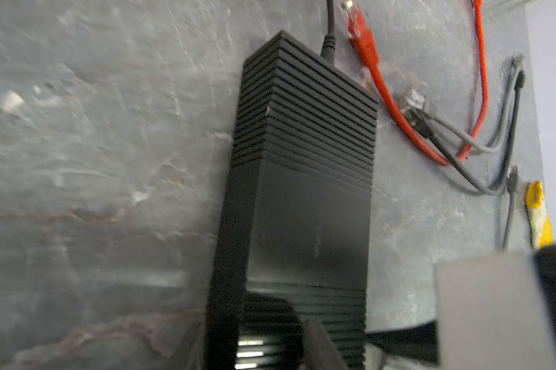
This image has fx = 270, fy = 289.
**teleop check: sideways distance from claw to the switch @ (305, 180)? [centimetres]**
2.4 centimetres to the right

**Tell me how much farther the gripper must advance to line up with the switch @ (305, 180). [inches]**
1.4 inches

